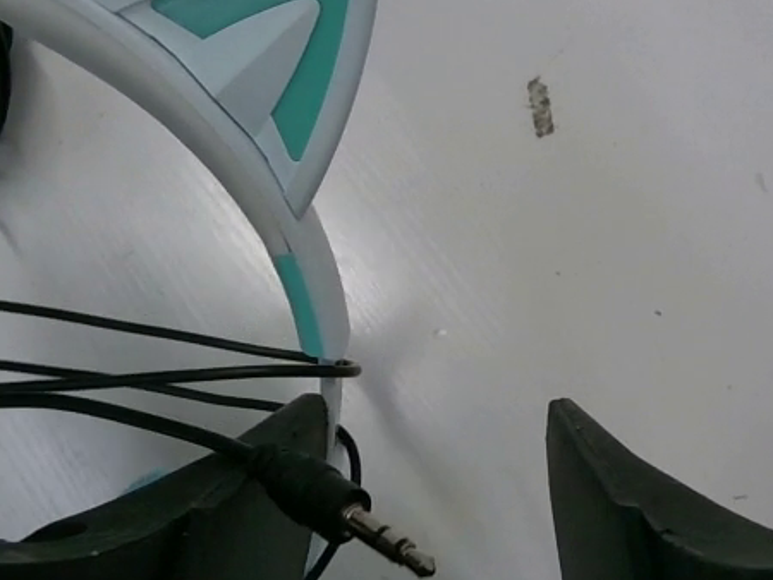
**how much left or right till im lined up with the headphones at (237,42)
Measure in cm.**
Left: 3.6 cm.

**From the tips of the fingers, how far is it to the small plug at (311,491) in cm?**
4.7 cm.

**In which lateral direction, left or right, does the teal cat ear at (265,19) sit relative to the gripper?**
Left.

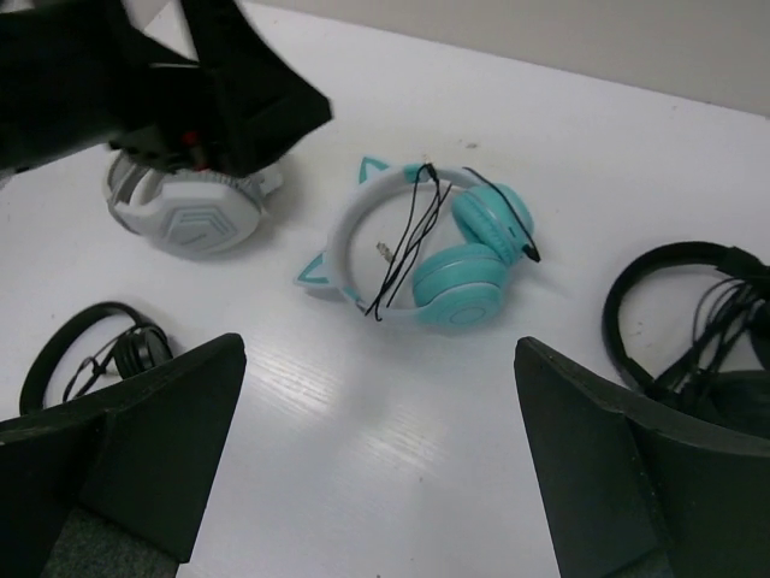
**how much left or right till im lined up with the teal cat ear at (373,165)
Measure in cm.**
Left: 2.2 cm.

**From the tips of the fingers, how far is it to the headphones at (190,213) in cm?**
39.2 cm.

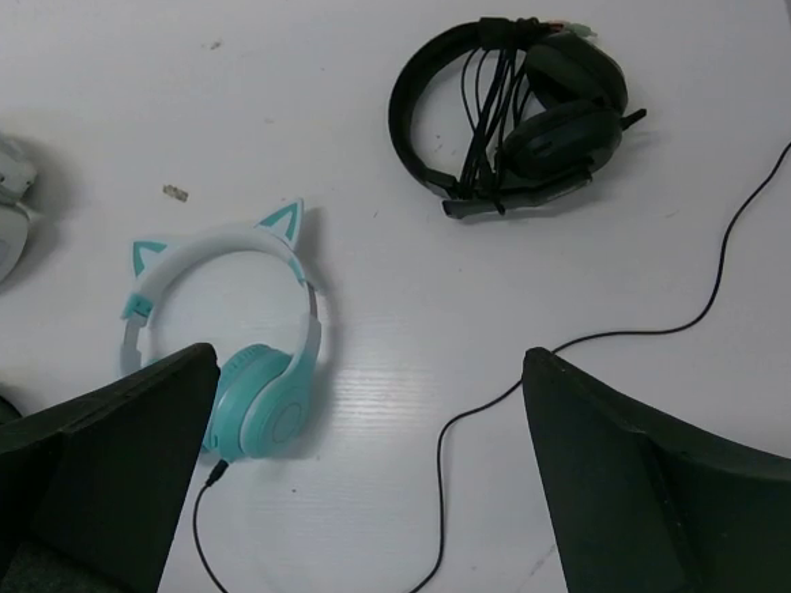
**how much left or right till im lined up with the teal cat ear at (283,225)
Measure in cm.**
Left: 8.4 cm.

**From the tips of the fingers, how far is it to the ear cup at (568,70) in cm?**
32.9 cm.

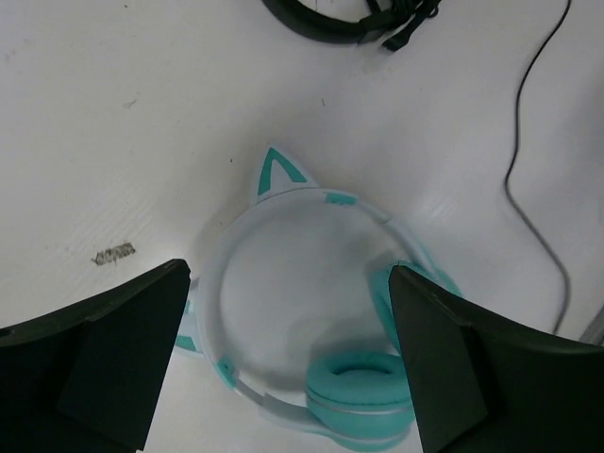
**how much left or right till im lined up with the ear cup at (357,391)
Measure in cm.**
Right: 4.4 cm.

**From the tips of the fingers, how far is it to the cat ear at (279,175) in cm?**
14.0 cm.

